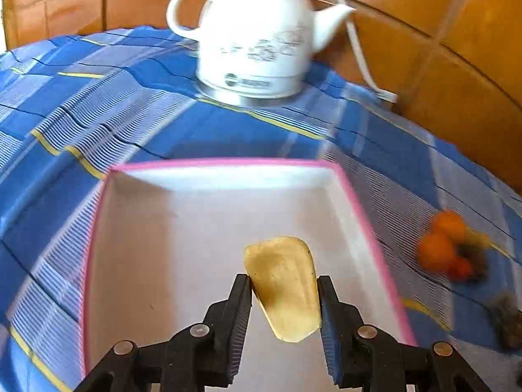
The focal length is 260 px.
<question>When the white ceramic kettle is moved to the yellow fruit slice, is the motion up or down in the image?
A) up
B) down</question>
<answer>B)</answer>
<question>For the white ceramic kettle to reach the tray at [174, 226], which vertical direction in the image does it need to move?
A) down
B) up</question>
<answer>A)</answer>
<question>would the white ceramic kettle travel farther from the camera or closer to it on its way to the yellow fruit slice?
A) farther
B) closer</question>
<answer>B)</answer>
